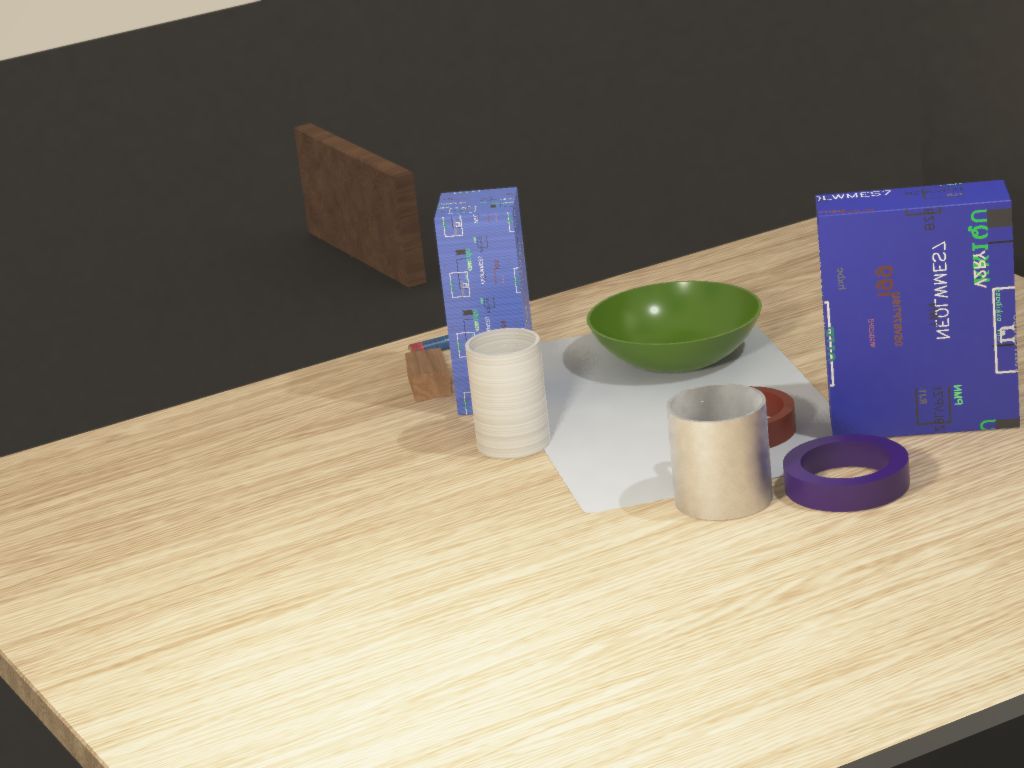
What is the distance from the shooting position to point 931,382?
2.41 m

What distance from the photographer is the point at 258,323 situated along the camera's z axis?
16.272 ft

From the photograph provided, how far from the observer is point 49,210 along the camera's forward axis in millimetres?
5713

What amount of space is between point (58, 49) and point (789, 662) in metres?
5.17

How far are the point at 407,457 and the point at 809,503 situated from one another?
0.39 meters

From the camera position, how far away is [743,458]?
2.29 m

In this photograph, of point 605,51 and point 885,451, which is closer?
point 885,451

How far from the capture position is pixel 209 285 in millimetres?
5177

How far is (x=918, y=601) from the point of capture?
7.016 ft

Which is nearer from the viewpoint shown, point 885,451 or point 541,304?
point 885,451

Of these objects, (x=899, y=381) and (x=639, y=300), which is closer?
(x=899, y=381)

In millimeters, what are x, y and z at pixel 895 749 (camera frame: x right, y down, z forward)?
(226, 216, 1637)

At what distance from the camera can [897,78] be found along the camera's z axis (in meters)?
5.95

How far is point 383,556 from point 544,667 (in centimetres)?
25.9

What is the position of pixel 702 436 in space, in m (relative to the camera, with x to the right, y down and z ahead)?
(0.157, 0.043, 2.283)

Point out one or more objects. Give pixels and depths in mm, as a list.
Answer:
- box (919, 309): 2382 mm
- bowl (675, 324): 2701 mm

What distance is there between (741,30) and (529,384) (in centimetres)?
410.7

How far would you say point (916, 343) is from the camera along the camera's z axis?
7.854ft
